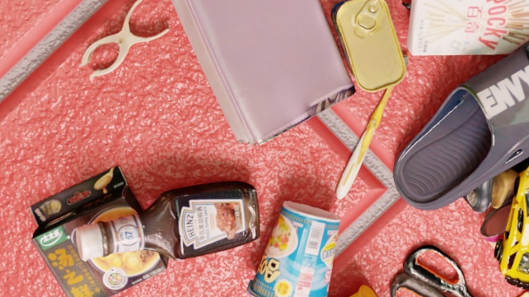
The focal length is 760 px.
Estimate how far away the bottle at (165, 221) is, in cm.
83.4
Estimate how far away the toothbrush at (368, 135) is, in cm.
89.7
